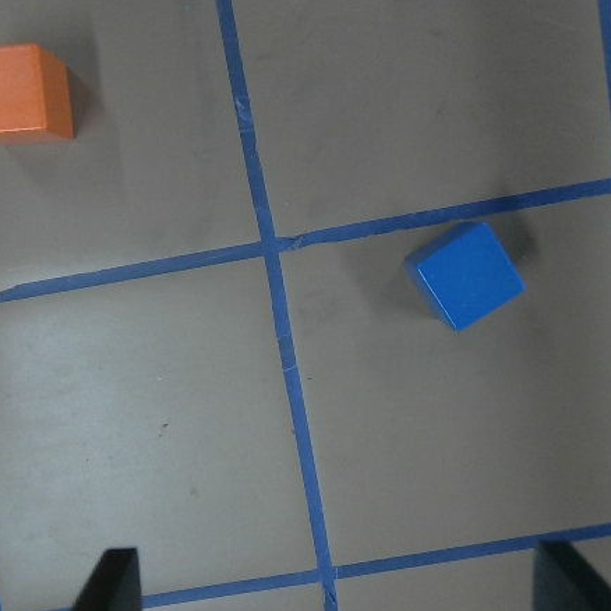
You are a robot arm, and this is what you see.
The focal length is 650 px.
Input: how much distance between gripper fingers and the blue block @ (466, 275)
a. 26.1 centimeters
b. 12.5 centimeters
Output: a
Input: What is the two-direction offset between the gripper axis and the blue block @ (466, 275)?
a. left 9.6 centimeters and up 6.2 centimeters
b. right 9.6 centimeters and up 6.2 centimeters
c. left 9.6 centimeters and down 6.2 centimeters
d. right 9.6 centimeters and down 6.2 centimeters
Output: b
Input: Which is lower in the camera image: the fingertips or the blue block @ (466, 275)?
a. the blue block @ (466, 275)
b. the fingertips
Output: b
